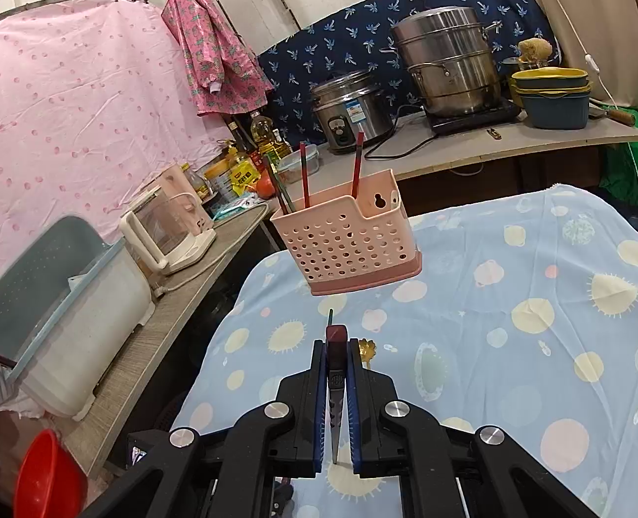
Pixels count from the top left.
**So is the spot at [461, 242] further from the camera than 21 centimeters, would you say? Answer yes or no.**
yes

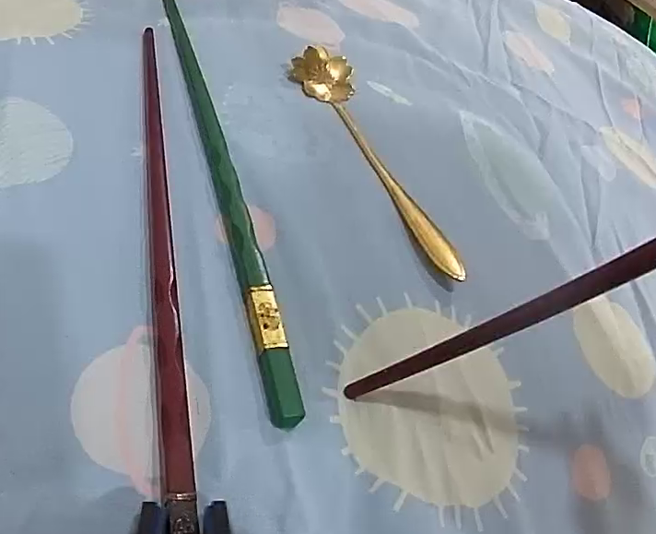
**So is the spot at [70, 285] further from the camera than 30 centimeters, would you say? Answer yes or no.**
no

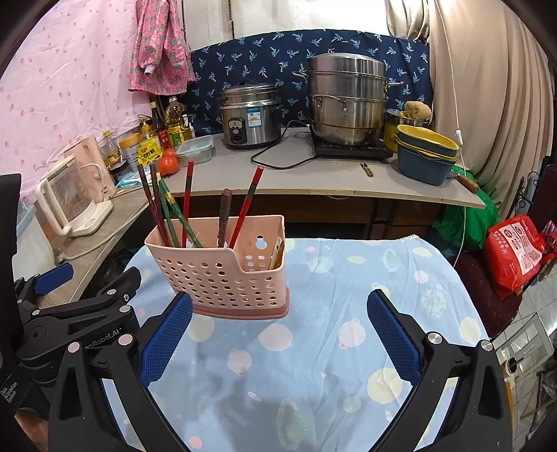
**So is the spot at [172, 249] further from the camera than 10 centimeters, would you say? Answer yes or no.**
yes

